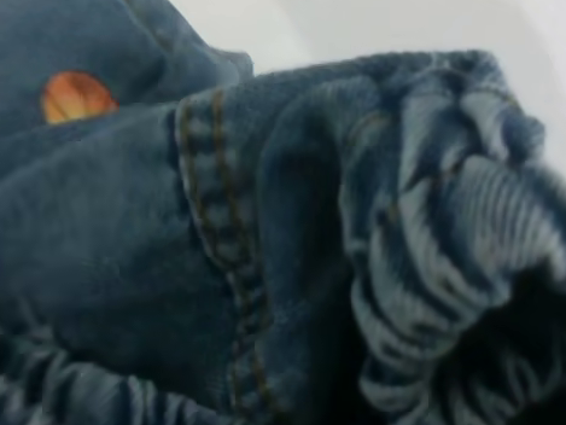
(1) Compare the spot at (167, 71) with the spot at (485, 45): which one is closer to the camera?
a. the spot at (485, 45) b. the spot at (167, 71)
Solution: b
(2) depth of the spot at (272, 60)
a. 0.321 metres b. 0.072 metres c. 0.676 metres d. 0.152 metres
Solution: a
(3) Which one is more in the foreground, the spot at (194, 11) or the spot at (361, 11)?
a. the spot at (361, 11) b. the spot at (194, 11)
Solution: b
